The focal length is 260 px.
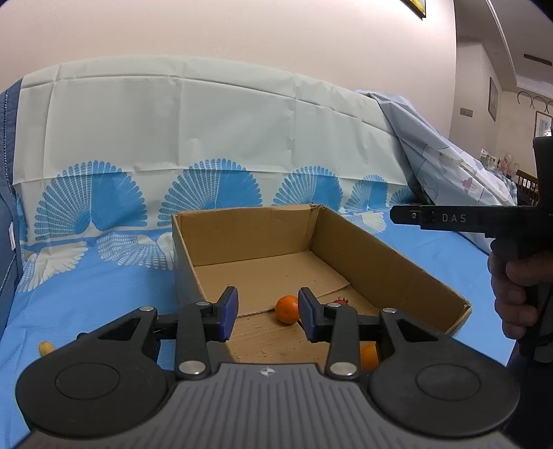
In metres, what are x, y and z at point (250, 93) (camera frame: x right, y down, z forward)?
(-0.047, -0.354, 0.591)

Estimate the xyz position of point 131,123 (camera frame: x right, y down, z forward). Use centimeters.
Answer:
(-29.4, -23.2, 46.0)

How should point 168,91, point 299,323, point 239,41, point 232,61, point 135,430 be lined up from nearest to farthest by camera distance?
point 135,430 < point 299,323 < point 168,91 < point 232,61 < point 239,41

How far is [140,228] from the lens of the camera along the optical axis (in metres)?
0.53

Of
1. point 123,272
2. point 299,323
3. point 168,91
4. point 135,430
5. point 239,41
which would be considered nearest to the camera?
point 135,430

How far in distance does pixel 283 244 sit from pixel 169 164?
1.001 feet

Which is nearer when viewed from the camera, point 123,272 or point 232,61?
point 123,272

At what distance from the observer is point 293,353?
297 millimetres

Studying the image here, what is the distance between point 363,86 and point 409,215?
101.3 cm

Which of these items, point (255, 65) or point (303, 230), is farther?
point (255, 65)

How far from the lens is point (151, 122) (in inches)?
19.05

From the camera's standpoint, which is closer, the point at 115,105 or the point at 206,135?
the point at 115,105

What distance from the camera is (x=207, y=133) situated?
559 mm

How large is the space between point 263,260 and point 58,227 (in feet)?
1.47

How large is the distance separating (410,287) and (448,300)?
0.219 ft

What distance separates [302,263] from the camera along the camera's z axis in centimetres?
48.4

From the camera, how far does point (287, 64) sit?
2.476ft

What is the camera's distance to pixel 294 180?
28.32 inches

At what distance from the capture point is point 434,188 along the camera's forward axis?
0.94 meters

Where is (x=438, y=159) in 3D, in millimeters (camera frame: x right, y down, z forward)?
(698, -296, 863)

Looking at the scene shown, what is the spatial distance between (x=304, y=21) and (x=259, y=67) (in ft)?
1.26

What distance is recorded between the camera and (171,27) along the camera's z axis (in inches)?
20.70

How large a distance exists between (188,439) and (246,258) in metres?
0.44
